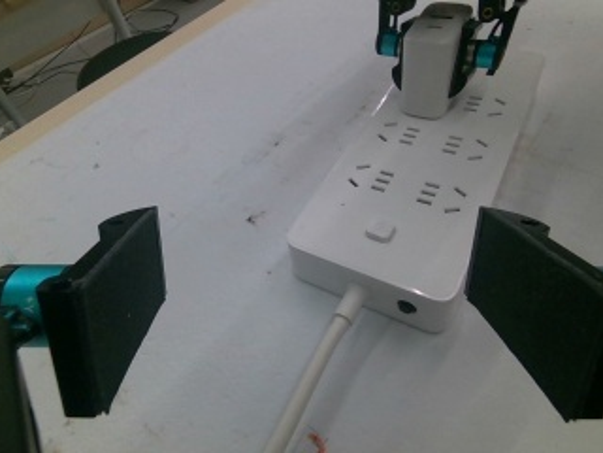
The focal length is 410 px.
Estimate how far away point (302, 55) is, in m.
0.394
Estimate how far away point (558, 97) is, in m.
0.292
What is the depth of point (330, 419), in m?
0.179
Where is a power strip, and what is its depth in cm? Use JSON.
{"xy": [379, 236], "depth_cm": 19.9}
